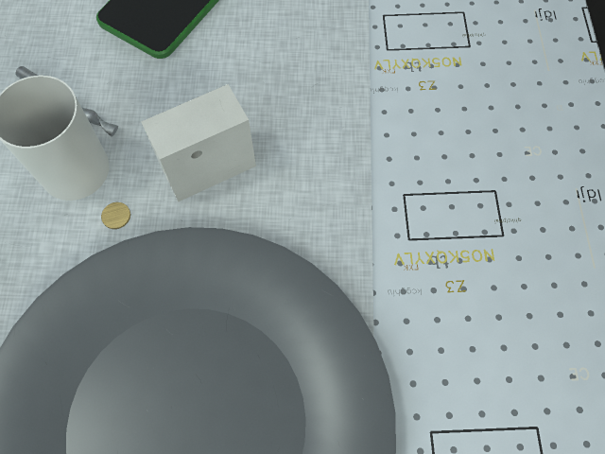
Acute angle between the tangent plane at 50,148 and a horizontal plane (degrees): 89
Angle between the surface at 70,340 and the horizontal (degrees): 13
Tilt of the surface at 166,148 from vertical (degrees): 89
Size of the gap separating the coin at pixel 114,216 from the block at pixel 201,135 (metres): 0.033
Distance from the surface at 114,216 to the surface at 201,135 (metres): 0.096
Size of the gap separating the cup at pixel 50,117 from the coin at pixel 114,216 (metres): 0.016
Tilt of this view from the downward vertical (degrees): 23
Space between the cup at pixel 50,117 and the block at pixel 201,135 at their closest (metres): 0.037
